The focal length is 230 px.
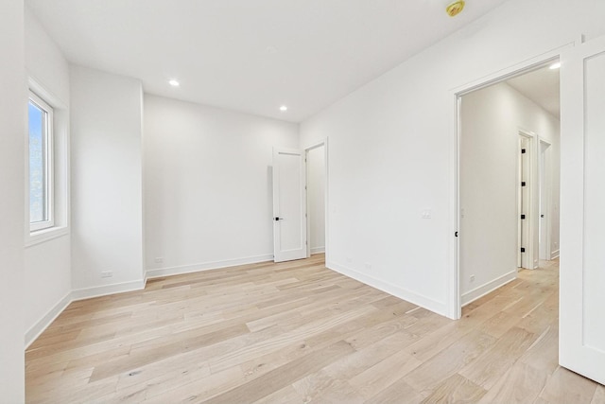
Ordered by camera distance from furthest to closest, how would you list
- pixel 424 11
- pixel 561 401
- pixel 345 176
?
1. pixel 345 176
2. pixel 424 11
3. pixel 561 401

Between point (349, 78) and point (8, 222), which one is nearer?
point (8, 222)

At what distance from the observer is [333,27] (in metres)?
2.22

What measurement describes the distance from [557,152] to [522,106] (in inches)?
77.5

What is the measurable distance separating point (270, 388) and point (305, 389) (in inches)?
9.1

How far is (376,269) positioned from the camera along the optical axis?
3.17 metres

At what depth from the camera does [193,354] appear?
5.98 feet

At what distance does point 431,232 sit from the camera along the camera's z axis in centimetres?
251

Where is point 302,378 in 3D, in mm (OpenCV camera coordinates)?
(-3, 1228, 1567)

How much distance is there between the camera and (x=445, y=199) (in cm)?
237

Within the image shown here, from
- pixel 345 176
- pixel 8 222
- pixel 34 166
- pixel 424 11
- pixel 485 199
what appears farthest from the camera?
pixel 345 176

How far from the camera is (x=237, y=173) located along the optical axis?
4.32 m

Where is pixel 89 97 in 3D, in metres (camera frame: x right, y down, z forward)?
(-2.72, -1.33, 2.88)

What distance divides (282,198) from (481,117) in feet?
11.0

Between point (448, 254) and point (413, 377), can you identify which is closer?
point (413, 377)

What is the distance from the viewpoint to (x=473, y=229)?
2.75 metres

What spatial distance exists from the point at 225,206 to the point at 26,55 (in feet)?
9.17

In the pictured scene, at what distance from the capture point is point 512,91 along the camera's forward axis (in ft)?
11.0

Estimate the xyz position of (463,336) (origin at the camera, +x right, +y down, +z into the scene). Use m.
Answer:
(1.45, 1.21, 2.03)

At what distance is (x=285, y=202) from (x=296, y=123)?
178 cm

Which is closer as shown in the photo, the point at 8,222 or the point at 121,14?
the point at 8,222

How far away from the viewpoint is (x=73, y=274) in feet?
9.23

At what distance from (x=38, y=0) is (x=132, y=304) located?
120 inches
